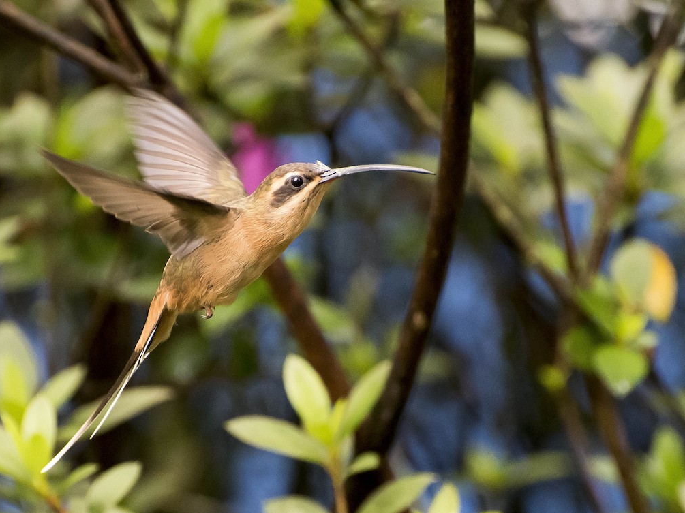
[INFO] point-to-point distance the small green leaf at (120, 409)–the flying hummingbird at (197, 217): 129 mm
